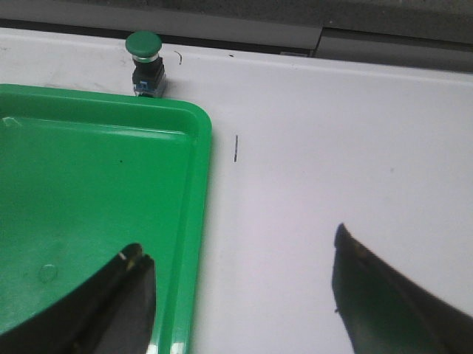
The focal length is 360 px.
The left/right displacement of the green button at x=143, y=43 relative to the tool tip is 10.1 centimeters to the left.
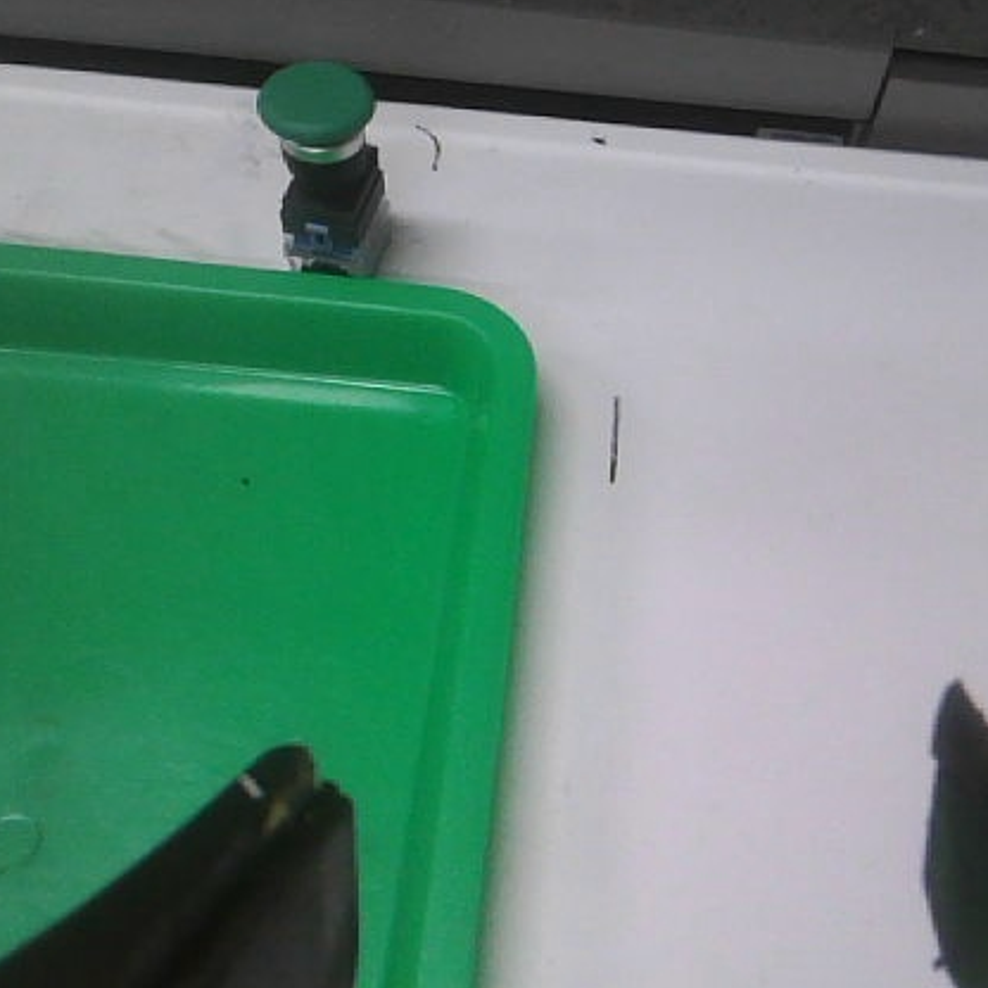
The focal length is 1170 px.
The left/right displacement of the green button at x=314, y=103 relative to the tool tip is 10.2 centimeters to the left.
